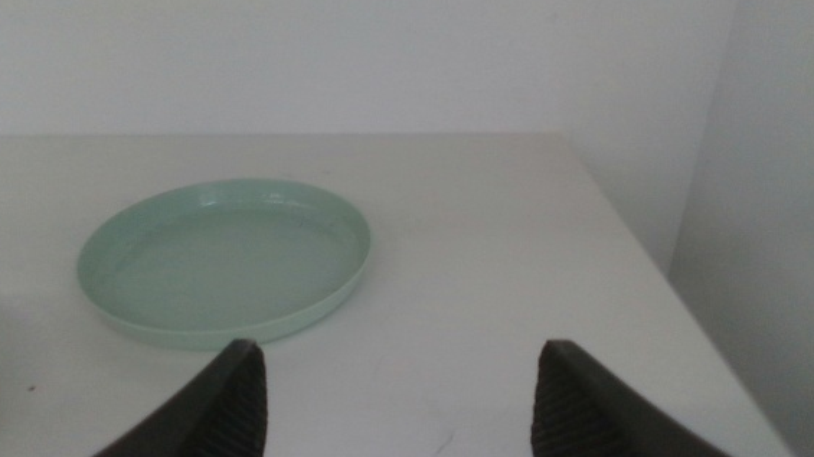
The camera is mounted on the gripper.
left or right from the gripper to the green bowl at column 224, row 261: left
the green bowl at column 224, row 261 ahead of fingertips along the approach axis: 0.306 meters
